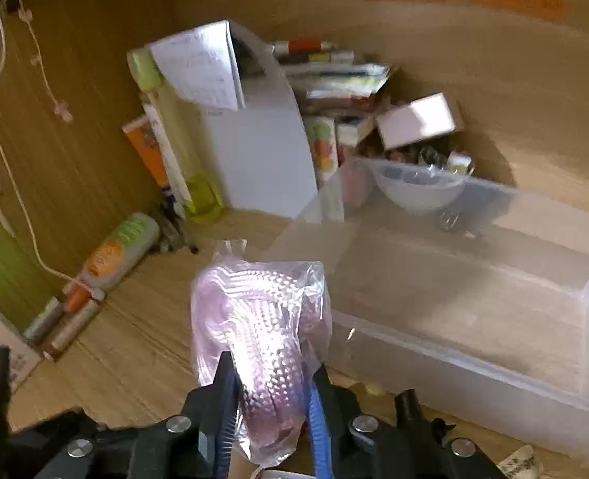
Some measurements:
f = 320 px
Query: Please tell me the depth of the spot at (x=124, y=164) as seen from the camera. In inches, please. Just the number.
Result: 14.3
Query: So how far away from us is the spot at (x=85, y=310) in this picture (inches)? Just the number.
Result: 11.5
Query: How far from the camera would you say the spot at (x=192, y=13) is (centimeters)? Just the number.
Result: 36.2
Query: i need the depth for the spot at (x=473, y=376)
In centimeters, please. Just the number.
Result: 12.0
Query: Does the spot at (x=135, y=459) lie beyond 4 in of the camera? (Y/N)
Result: N
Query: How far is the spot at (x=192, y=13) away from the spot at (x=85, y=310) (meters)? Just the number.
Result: 0.414
